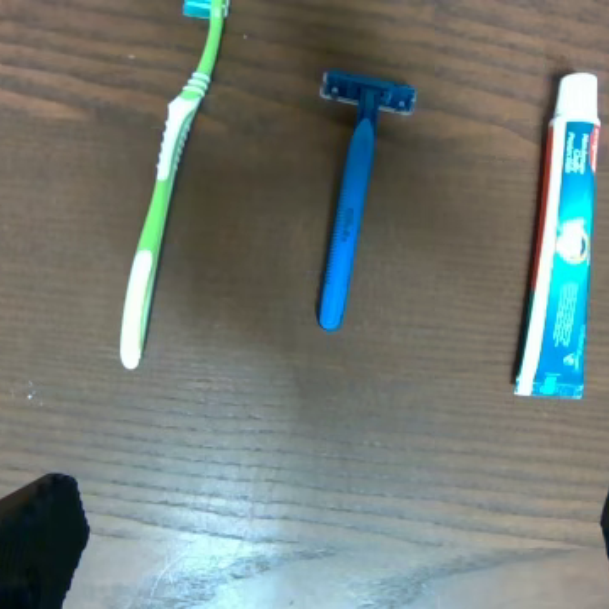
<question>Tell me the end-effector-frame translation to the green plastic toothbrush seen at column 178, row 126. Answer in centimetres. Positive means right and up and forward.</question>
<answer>(-6.5, 3.8, 17.4)</answer>
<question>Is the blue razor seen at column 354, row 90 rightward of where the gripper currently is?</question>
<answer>yes</answer>
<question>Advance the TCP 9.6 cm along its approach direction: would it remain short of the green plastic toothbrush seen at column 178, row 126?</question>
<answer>yes</answer>
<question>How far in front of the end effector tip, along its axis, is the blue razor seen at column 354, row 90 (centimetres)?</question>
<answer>19.0</answer>
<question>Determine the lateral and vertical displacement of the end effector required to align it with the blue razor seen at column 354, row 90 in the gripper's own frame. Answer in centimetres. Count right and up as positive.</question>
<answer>(1.0, 5.1)</answer>
